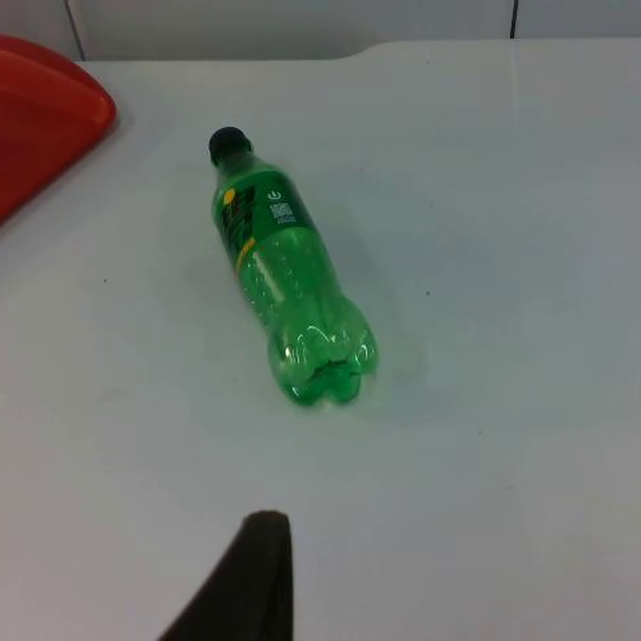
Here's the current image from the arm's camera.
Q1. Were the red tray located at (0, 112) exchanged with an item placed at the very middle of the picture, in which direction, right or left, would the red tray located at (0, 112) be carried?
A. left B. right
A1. B.

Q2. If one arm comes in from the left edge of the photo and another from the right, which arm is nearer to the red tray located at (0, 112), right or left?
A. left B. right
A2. A.

